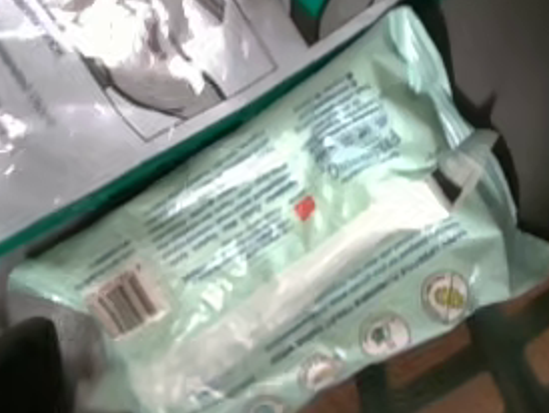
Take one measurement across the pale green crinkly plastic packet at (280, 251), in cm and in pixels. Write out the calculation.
Real span ~ 6.9 cm
Edges: (209, 147), (360, 369)
Apparent span = sqrt((360 - 209)**2 + (369 - 147)**2) = 268 px
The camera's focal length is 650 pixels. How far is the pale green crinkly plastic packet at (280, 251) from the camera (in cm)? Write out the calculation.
Depth = focal length * real span / apparent span = 650 * 6.9 / 268 = 16.7 cm
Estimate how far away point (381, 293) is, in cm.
16.5
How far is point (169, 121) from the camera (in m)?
0.160
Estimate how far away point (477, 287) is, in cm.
16.5
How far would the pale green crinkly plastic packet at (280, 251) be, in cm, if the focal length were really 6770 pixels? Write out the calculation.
Depth = focal length * real span / apparent span = 6770 * 6.9 / 268 = 174.3 cm
